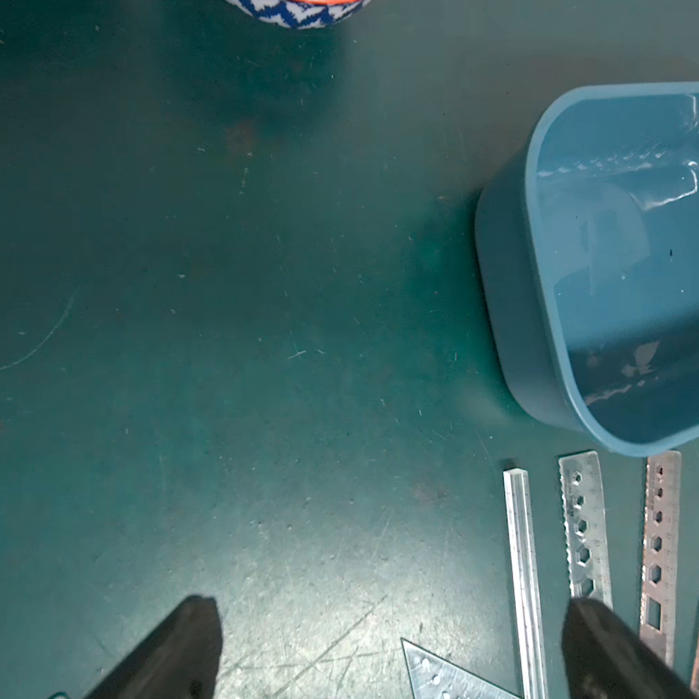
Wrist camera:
Operator: State the lateral offset of the strips near (585, 523) with respect to the gripper tips. No need to be exact. Write numbers in words.
Robot: Right by twelve centimetres
Operator: how much the gripper must go left-right, up-down and front-back for touching the box near (500, 274)? No need to be exact. Write numbers in words.
Robot: Right by five centimetres, then up by two centimetres, then forward by sixteen centimetres
Operator: Distance of the strips near (585, 523) from the lens? No need to be exact. Write numbers in words.
Robot: Twenty-eight centimetres
